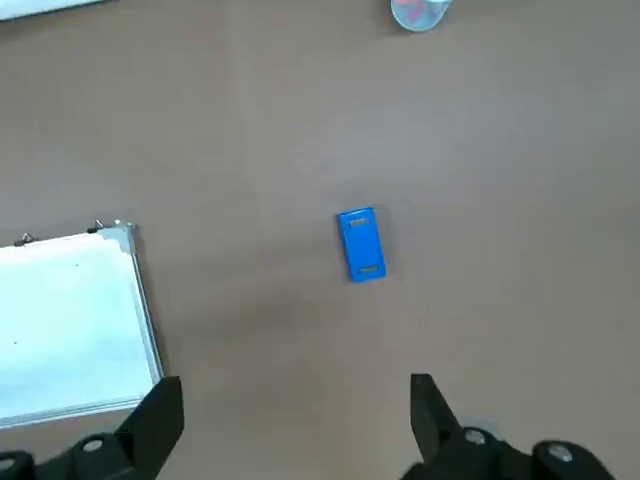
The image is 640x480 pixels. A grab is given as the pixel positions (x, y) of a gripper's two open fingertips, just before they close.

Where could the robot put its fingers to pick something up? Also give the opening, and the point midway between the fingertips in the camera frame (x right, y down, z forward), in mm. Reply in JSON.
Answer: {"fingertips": [[338, 249], [385, 239]], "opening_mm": 73, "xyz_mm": [63, 4, 604]}

